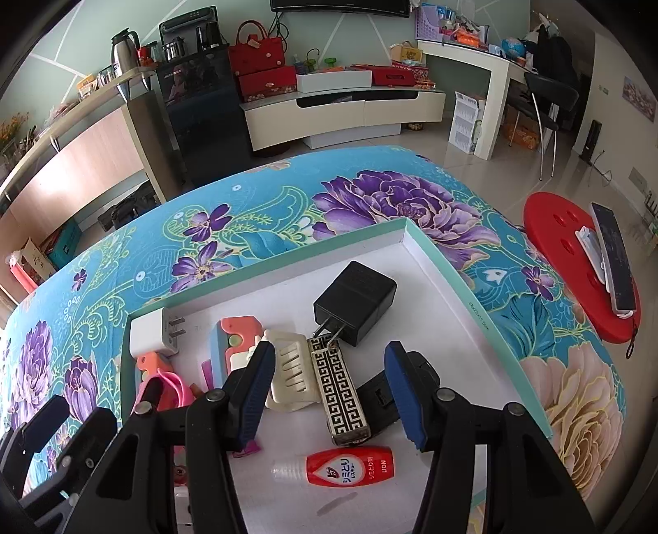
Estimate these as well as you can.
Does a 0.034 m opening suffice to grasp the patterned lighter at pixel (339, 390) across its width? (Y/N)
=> Y.
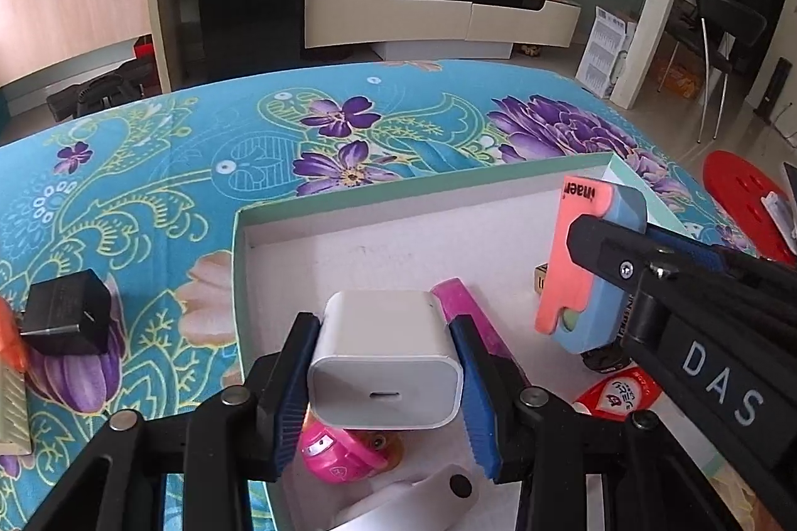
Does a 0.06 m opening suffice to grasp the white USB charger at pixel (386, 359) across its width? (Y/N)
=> Y.
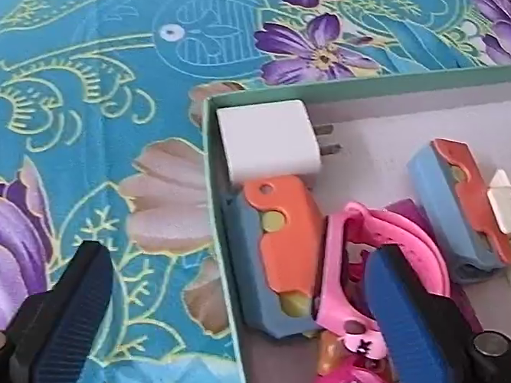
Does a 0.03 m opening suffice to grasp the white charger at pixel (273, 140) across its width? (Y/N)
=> N.
